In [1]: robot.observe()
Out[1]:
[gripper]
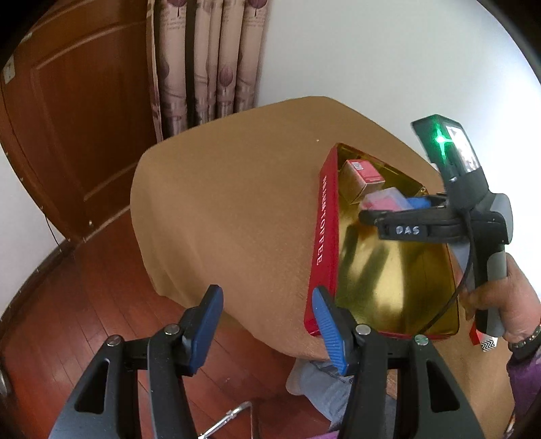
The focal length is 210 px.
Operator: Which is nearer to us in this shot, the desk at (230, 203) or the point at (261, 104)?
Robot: The desk at (230, 203).
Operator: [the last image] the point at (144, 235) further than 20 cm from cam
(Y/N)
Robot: Y.
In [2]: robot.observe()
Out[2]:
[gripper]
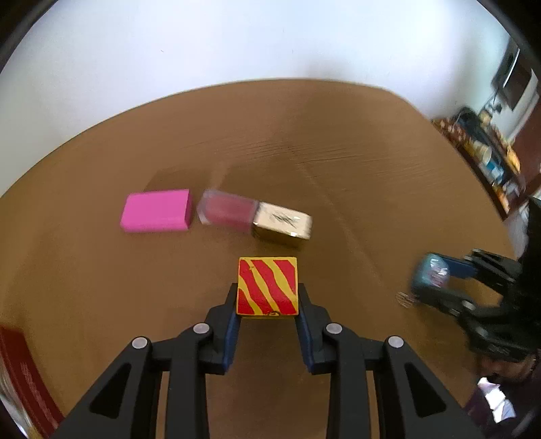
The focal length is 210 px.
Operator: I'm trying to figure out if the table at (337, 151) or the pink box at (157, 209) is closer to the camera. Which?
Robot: The pink box.
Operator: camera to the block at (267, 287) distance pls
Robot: 9.8 cm.
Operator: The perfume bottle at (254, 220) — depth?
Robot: 14.5 cm.
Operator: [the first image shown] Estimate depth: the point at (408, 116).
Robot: 43.3 cm.
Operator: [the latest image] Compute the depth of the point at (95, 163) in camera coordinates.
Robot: 19.2 cm.
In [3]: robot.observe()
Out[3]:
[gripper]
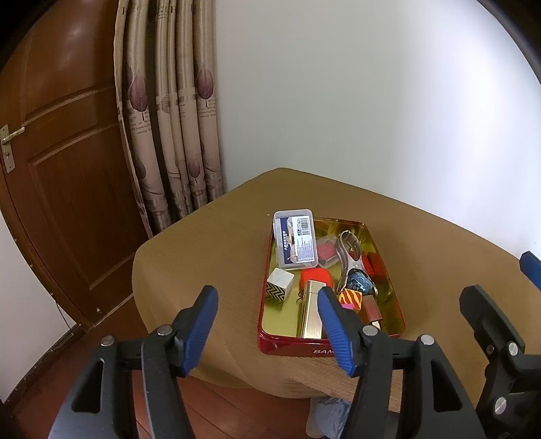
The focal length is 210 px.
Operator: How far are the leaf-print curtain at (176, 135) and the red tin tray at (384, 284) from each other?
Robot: 84.0 cm.
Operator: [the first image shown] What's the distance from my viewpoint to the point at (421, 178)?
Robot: 37.9 cm.
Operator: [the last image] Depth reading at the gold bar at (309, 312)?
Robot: 23.9 cm.
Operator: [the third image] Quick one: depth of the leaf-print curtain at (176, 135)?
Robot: 71.0 cm.
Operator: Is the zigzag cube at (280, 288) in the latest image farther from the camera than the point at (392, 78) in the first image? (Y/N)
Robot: N.
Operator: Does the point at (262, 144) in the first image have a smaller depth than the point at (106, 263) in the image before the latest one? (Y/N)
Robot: N.
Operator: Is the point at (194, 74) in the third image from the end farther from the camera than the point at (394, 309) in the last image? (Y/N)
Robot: Y.
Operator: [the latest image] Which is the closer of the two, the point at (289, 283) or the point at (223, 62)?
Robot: The point at (289, 283).
